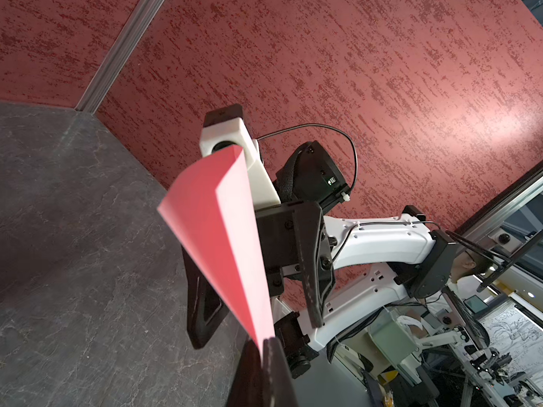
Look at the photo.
What's the depth to pixel <20, 389> (m)? Reply in plain English. It's roughly 0.270m from the lens.
What's the depth to pixel <501, 245> (m)? Reply in plain English. It's roughly 0.703m from the lens.
What's the depth to pixel <384, 138> (m)? Reply in plain English. It's roughly 0.716m from the lens.
What's the depth to pixel <467, 128> (m)? Reply in plain English. It's roughly 0.692m from the lens.
